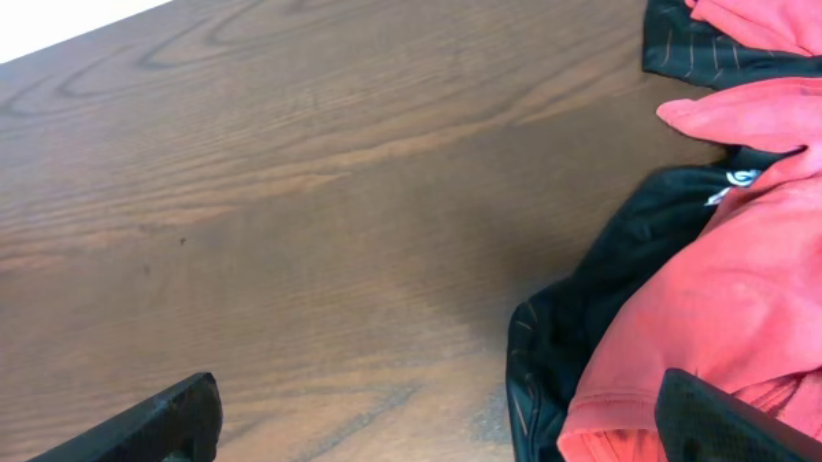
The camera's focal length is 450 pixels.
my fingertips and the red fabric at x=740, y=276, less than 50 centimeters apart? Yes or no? Yes
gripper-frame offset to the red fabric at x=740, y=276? Right: 16.3 centimeters, down: 4.2 centimeters and forward: 13.8 centimeters
